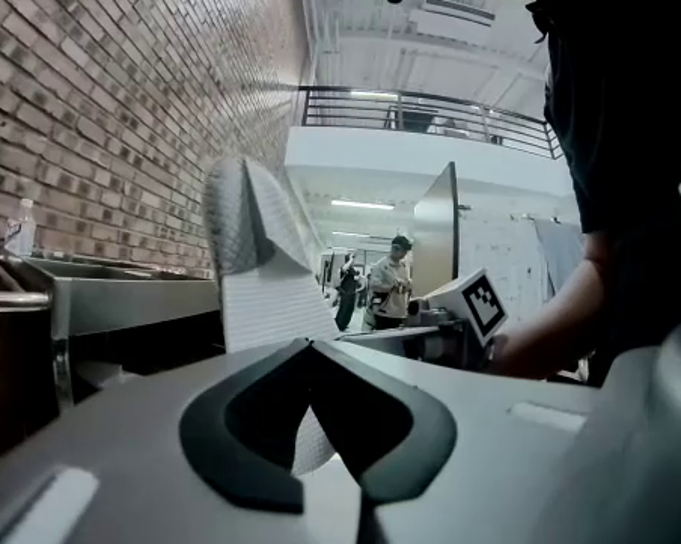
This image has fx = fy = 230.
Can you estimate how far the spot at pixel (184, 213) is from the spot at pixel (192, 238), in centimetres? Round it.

17 centimetres

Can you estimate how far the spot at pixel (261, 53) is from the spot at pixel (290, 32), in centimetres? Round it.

131 centimetres

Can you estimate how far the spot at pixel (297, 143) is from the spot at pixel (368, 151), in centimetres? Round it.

98 centimetres

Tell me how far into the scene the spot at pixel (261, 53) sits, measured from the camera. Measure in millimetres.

1396 millimetres

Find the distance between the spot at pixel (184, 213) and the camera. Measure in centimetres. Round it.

99 centimetres

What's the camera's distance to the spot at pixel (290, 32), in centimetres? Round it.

195 centimetres

